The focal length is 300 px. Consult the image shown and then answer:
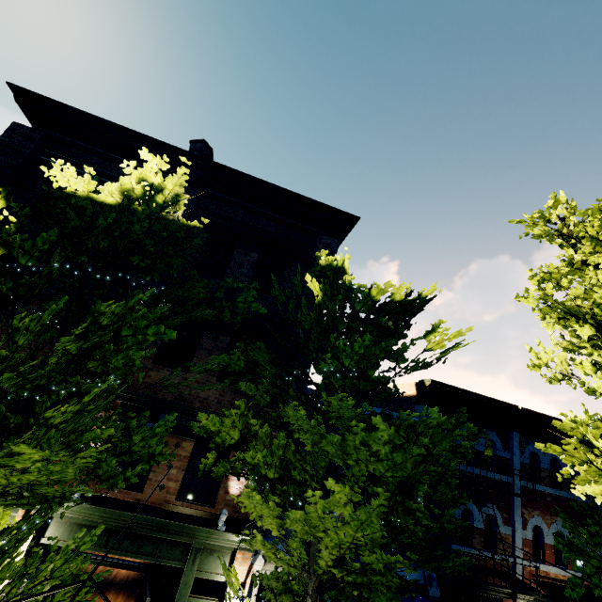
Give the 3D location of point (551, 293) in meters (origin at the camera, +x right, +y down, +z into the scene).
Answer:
(8.13, -0.26, 9.77)

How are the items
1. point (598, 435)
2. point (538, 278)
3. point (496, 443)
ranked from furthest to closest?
point (496, 443), point (538, 278), point (598, 435)

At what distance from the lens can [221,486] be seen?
311 inches

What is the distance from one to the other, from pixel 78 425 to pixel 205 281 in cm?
535

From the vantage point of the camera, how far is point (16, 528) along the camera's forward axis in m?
4.89

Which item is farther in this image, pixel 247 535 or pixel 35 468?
pixel 247 535

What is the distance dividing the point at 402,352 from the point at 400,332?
1976mm

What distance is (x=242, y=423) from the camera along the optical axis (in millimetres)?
5051

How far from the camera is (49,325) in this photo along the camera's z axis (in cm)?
614

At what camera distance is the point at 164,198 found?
552cm

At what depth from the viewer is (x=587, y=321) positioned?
9000 mm

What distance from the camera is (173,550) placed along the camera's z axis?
733 centimetres

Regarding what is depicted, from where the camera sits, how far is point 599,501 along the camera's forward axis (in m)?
8.25

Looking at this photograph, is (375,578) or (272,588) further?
(272,588)

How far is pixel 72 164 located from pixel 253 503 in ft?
35.8

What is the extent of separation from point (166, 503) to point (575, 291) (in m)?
13.1

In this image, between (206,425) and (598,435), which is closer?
(206,425)

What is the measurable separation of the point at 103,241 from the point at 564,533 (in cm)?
1756

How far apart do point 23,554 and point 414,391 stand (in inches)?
481

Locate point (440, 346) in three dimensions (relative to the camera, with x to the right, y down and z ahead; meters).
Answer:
(2.18, 0.71, 4.69)

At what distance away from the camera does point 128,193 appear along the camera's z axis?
17.6ft

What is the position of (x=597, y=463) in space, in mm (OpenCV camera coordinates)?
(8835, 4831, 8961)

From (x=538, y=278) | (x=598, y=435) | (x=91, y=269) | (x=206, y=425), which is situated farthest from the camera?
(x=538, y=278)
